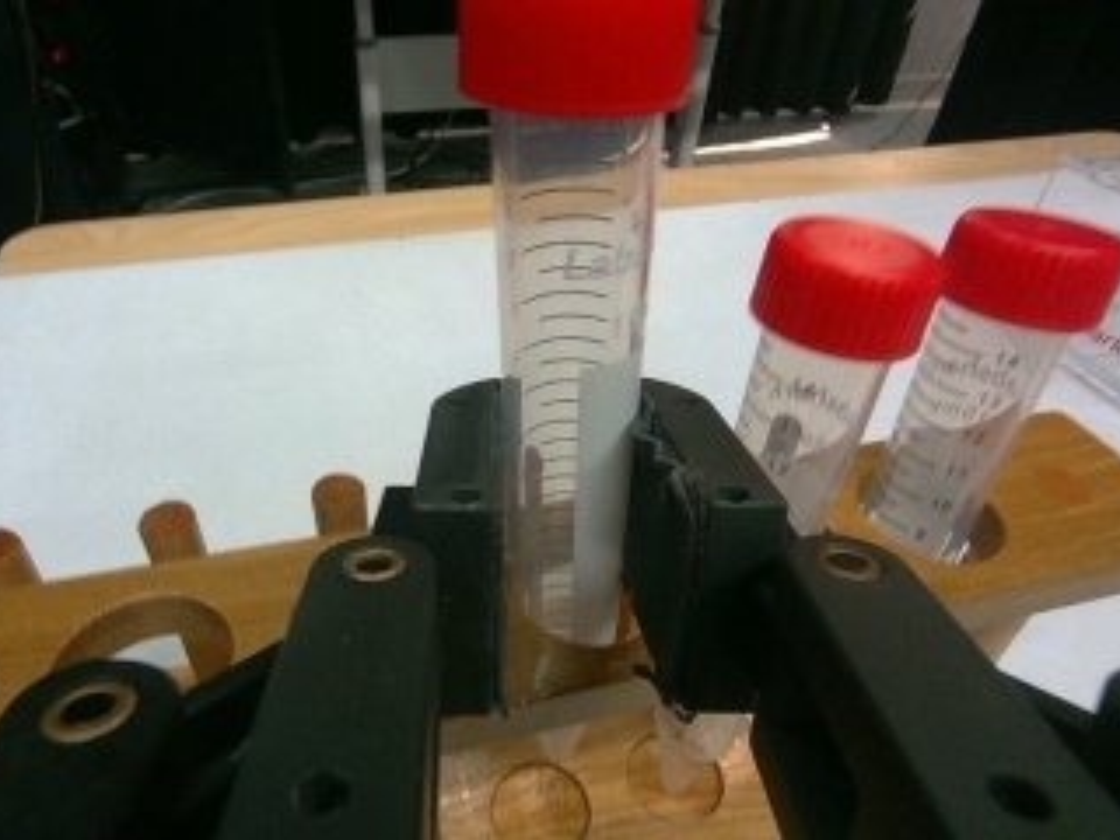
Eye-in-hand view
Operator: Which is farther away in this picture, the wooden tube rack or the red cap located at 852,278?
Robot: The wooden tube rack.
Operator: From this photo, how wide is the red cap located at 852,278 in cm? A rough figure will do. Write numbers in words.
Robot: Two centimetres.
